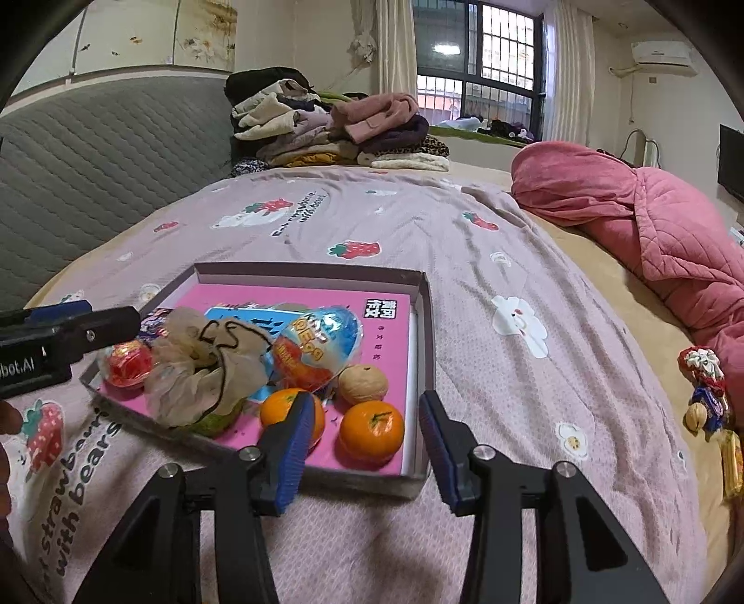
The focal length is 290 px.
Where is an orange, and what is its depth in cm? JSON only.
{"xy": [370, 433], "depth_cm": 15.0}
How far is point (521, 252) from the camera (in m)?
0.411
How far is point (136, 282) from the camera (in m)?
0.337
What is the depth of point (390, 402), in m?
0.199
